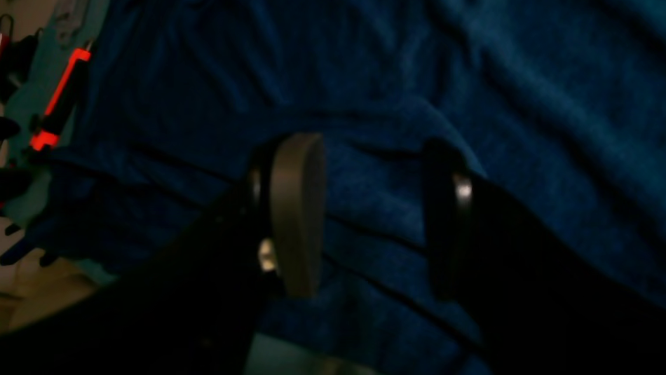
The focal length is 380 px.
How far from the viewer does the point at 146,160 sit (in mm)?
334

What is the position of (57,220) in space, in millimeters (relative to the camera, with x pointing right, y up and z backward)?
(-269, -32, -405)

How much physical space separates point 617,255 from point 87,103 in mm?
488

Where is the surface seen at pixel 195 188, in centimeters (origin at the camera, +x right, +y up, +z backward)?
(-10.1, -0.1, -29.8)

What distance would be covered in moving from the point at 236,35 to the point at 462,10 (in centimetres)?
18.2

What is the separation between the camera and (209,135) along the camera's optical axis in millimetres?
297

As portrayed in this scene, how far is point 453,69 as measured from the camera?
19.4 centimetres

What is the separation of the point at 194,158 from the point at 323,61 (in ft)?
0.410

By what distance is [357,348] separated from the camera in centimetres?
19.7

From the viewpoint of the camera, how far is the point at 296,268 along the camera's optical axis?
0.092 meters

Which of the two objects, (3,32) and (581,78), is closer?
(581,78)

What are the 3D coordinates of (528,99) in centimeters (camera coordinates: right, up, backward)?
(9.0, 4.1, -16.8)

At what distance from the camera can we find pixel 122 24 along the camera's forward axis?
0.434 metres

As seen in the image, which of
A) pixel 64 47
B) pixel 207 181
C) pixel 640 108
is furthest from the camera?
pixel 64 47

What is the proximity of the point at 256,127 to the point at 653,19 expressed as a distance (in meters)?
0.225

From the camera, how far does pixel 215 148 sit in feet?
0.954

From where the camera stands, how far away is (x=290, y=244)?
0.292 feet

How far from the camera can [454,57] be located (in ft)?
0.639

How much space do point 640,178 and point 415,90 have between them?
11.2 cm

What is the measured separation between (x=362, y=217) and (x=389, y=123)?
5.4 centimetres

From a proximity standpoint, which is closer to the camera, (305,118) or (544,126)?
(544,126)

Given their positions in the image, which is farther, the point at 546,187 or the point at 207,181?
the point at 207,181

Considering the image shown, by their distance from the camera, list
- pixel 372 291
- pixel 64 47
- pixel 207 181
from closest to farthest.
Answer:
1. pixel 372 291
2. pixel 207 181
3. pixel 64 47
